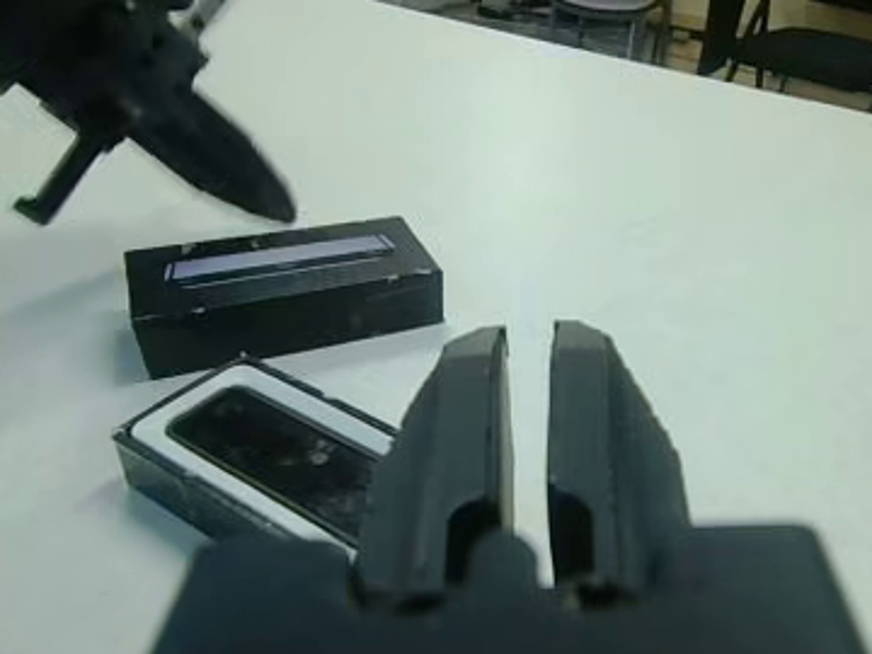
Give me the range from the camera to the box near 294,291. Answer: About 26.9 cm
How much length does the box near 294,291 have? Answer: About 11.1 cm
